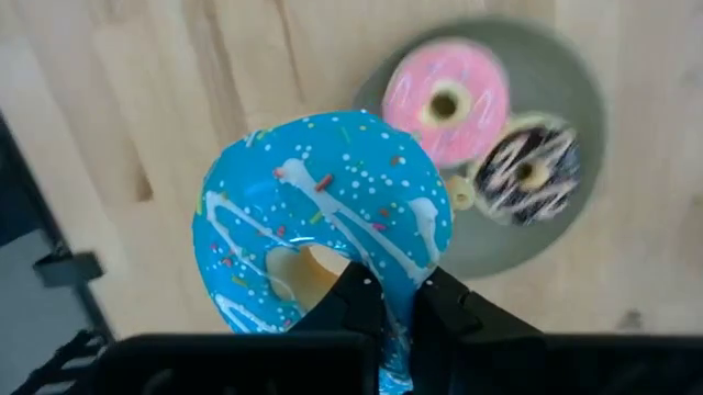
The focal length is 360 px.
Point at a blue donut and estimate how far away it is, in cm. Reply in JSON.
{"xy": [327, 180], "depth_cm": 8.6}
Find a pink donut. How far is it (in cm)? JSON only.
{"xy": [445, 99], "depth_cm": 24.4}
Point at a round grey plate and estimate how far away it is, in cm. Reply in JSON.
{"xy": [553, 87], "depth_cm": 26.7}
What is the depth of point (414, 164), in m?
0.085
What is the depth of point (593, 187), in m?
0.299
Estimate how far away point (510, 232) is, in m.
0.291
